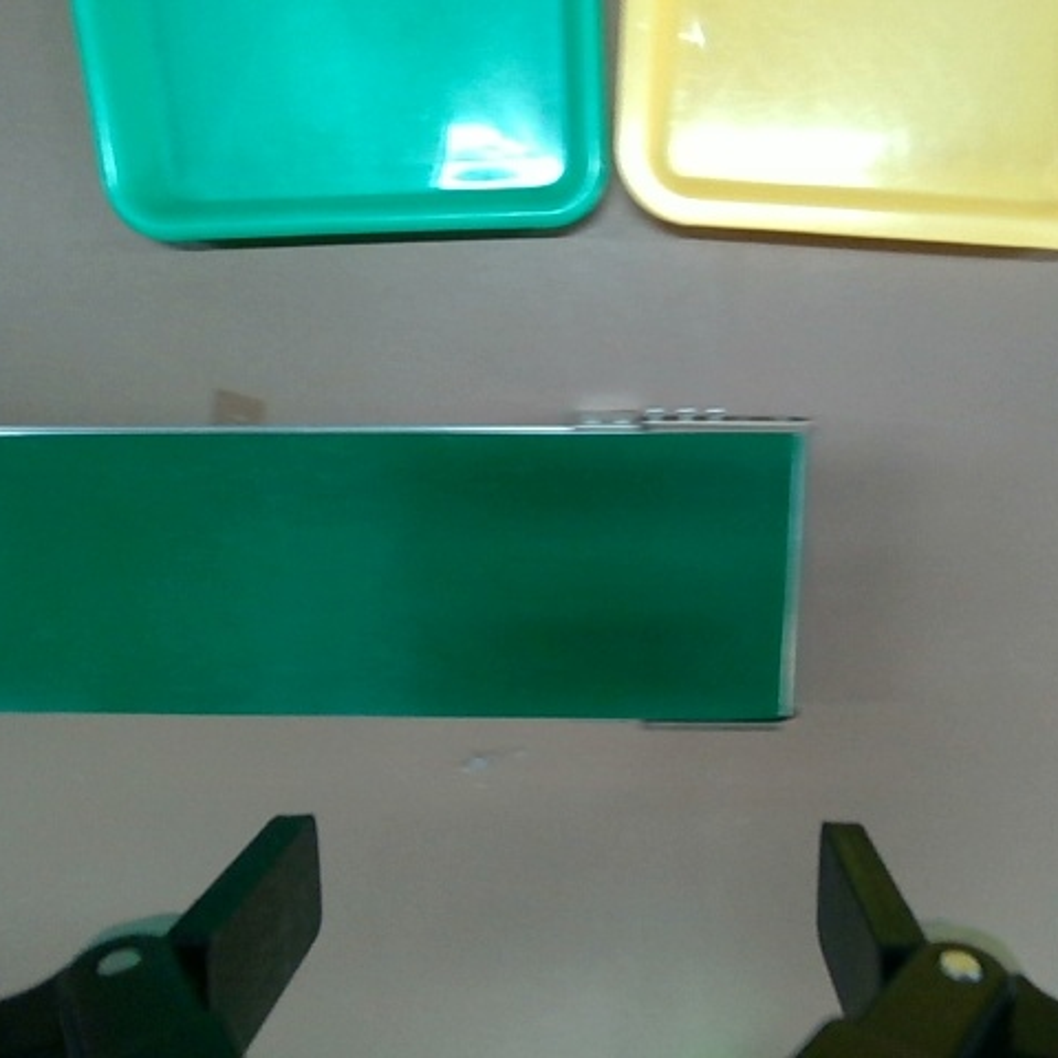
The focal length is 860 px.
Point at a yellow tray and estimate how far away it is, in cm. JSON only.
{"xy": [915, 113], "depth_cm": 42.9}
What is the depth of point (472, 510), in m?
0.416
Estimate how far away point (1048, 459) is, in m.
0.476
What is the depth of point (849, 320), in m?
0.459
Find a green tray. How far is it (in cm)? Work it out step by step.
Location: (344, 113)
Endpoints: (91, 122), (607, 122)
Size in pixels = 607 - 91 = 516 px
Physical size ≈ 25.3 cm
Distance = focal length · physical size / size in pixels = 860 · 25.3 / 516 = 42.2 cm
